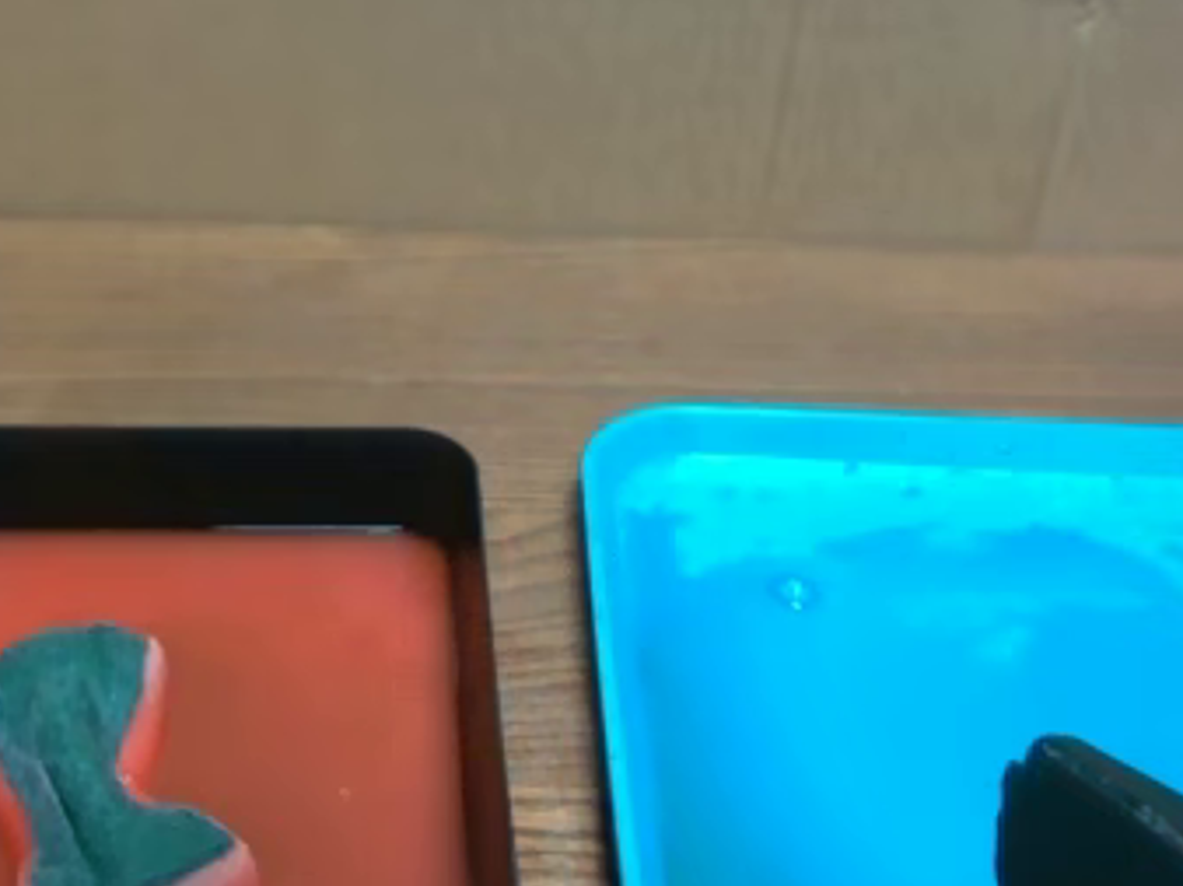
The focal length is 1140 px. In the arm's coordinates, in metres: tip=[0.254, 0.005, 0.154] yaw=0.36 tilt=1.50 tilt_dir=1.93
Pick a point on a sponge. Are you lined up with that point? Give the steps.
Sponge: at (138, 884)
Where the gripper would land if it went straight down: below the picture
Gap right in the picture ≈ -0.061 m
Gap up in the picture ≈ 0.087 m
Picture right, in the arm's axes = (cos(yaw), sin(yaw)) = (cos(0.36), sin(0.36)) = (0.936, 0.352)
Picture up, in the arm's axes = (-sin(yaw), cos(yaw)) = (-0.352, 0.936)
Move = gap right × picture right + gap up × picture up = -0.061 × (0.936, 0.352) + 0.087 × (-0.352, 0.936) = (-0.088, 0.060) m
Goal = tip + move = (0.254, 0.005) + (-0.088, 0.060) = (0.166, 0.065) m
Length of the move = √((-0.088)² + 0.060²) = 0.107 m
Lined up (within 0.02 m)? 0.107 ≥ 0.02, so no
